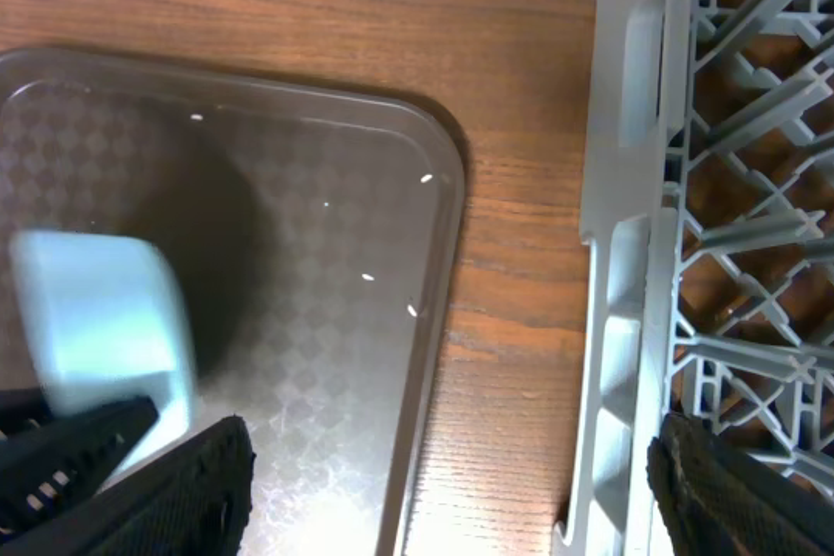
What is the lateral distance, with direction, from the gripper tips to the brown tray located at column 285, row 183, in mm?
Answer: 92 mm to the left
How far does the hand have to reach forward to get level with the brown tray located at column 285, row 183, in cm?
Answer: about 20.9 cm
